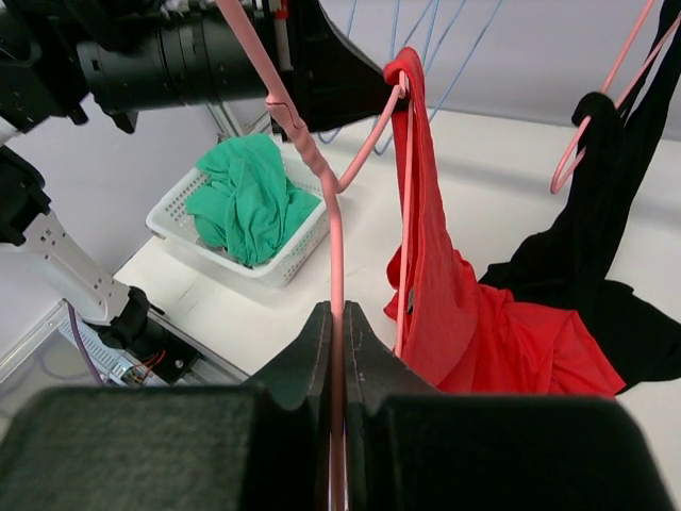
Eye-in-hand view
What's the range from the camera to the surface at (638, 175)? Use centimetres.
around 50 cm

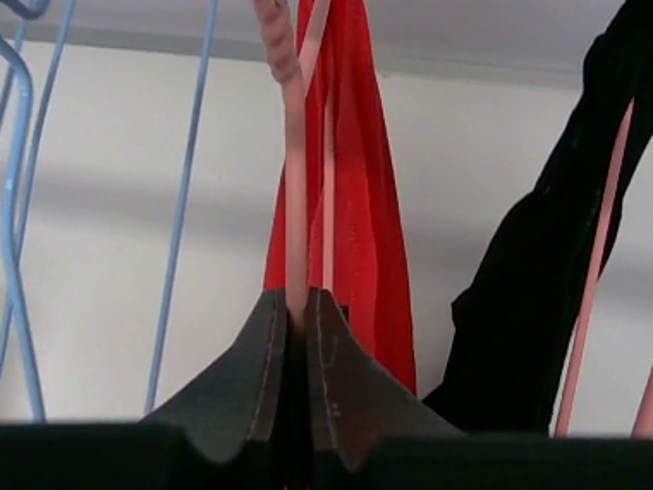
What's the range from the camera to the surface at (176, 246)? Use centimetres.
around 61 cm

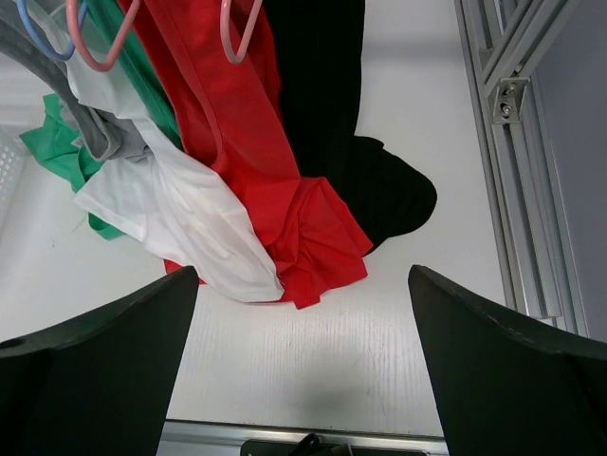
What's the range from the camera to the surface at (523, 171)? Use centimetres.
around 45 cm

